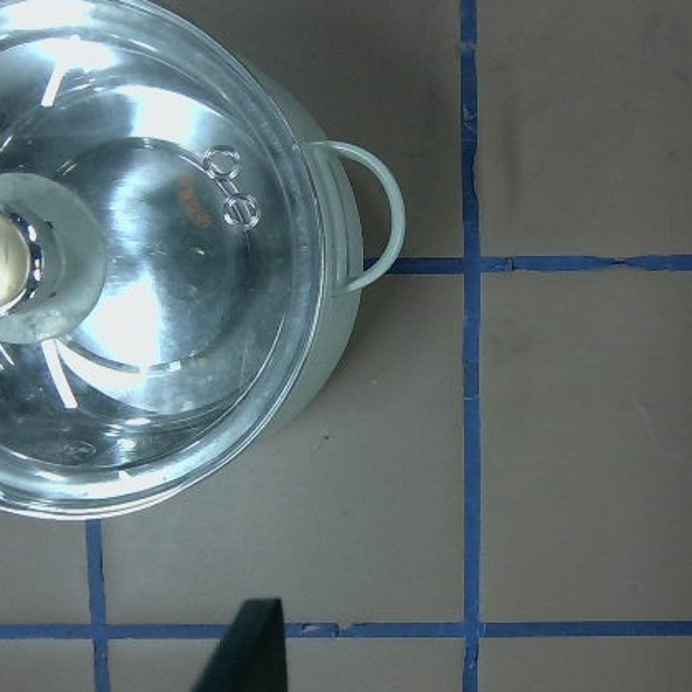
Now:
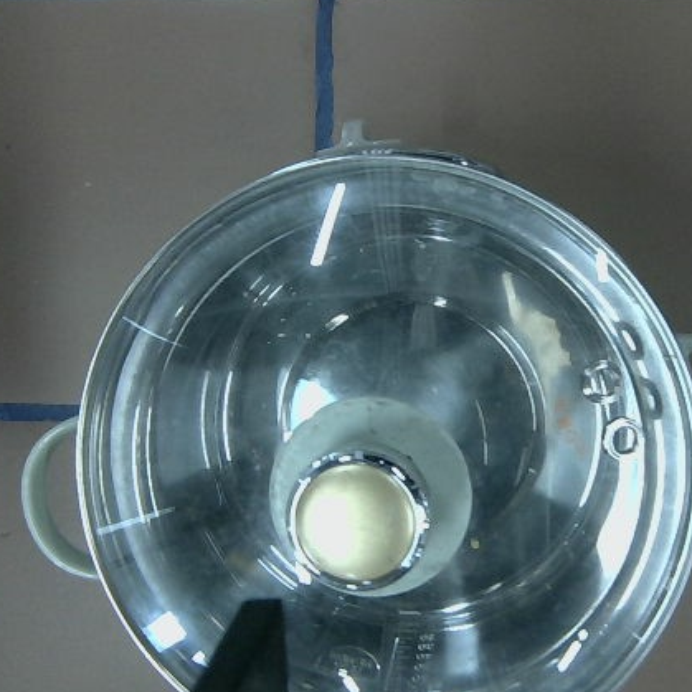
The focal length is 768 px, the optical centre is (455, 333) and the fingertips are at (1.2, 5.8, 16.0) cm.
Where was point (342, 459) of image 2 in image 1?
out of view
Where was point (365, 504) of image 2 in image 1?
out of view
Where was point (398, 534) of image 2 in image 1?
[16, 275]
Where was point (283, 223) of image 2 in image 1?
out of view
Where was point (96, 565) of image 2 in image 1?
out of view
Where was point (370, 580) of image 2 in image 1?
out of view
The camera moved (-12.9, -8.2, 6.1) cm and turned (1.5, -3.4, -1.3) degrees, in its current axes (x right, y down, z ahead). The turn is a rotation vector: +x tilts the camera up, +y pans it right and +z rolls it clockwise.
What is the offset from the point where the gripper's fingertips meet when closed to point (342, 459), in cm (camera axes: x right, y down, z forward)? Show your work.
Same point in image 1: out of view, so can't triangulate
Depth by eye ~ 23.7 cm
Right of the camera = (x - centre x) * depth / focal length = (342 - 455) * 23.7 / 768 = -3.5 cm
Down from the camera = (y - centre y) * depth / focal length = (459 - 333) * 23.7 / 768 = 3.9 cm
From the fingertips = (right, down, depth) - fingertips = (-3.5, 3.9, 23.7) - (1.2, 5.8, 16.0) = (-4.7, -1.9, 7.7) cm
Between the fingers? no
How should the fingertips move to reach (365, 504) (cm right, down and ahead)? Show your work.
Same point in image 1: out of view, so can't triangulate
Depth by eye ~ 23.4 cm
Right of the camera = (x - centre x) * depth / focal length = (365 - 455) * 23.4 / 768 = -2.7 cm
Down from the camera = (y - centre y) * depth / focal length = (504 - 333) * 23.4 / 768 = 5.2 cm
From the fingertips = (right, down, depth) - fingertips = (-2.7, 5.2, 23.4) - (1.2, 5.8, 16.0) = (-3.9, -0.6, 7.4) cm
Between the fingers? no
